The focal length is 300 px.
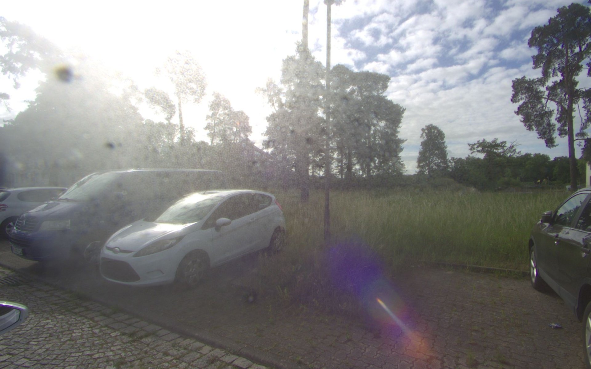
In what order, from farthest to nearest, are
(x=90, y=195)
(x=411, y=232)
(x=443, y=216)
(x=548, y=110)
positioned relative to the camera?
(x=548, y=110)
(x=443, y=216)
(x=411, y=232)
(x=90, y=195)

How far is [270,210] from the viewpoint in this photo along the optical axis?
6697mm

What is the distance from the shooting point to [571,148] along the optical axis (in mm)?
33514

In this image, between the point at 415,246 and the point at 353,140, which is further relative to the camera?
the point at 353,140

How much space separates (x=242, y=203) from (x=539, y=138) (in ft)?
147

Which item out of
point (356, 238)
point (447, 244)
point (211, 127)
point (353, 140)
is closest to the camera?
point (356, 238)

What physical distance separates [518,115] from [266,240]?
44178 millimetres

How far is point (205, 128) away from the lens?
6745 cm

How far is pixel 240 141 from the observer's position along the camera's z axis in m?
61.2

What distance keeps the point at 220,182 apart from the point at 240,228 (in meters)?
3.31

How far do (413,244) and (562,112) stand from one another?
4266 centimetres

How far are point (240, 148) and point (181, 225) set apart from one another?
63711mm

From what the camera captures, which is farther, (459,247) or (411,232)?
(411,232)

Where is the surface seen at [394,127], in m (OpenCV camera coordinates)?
(15.56, -9.56, 47.59)

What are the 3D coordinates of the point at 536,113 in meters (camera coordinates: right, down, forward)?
(30.43, -9.34, 38.19)

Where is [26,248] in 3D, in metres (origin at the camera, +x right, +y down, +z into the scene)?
(-4.75, 0.99, 5.34)

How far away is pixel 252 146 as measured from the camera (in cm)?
6208

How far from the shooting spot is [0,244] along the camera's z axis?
8025 mm

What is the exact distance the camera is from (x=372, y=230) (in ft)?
17.4

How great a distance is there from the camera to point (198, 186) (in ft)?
26.4

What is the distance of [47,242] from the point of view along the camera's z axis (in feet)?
17.2

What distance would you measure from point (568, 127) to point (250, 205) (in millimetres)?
42555

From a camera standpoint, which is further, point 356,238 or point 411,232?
point 411,232
